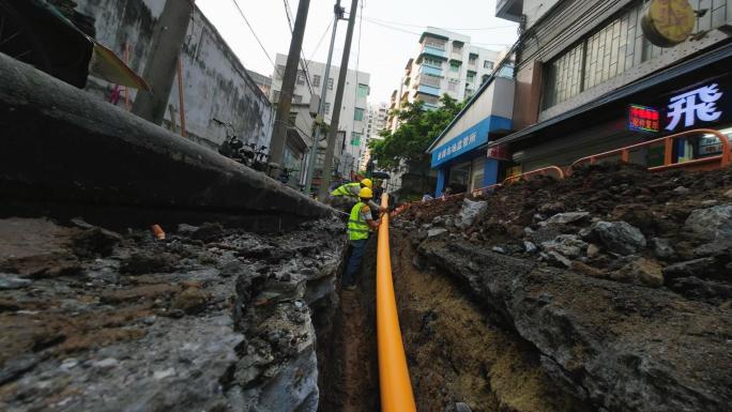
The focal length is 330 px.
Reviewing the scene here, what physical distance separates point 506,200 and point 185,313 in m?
4.22

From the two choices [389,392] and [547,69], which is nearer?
[389,392]

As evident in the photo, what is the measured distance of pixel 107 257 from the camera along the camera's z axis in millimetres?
1295

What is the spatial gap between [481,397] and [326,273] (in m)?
1.38

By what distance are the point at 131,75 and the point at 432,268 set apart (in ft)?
12.2

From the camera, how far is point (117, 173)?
56.4 inches

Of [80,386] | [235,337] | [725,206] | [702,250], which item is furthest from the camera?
[725,206]

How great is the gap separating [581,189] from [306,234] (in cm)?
314

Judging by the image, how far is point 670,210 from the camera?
97.1 inches

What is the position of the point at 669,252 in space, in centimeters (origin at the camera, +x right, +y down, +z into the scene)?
(179, 27, 196)

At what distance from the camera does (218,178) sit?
2.04 metres

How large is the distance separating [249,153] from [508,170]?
335 inches

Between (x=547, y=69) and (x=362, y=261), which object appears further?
(x=547, y=69)

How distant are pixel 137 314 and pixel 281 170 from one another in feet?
22.8

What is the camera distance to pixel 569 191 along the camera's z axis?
378cm

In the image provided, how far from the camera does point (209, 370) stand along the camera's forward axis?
794mm

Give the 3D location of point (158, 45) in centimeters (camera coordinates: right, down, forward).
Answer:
(-249, -193, 398)

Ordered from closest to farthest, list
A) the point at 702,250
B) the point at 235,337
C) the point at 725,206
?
the point at 235,337 < the point at 702,250 < the point at 725,206

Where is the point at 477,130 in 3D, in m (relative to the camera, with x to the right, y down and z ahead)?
(3.83, -2.60, 11.33)

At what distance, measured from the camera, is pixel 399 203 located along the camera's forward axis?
1788cm

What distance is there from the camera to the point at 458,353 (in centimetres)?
249

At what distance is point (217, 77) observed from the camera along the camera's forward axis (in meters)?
8.37

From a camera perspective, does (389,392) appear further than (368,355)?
No
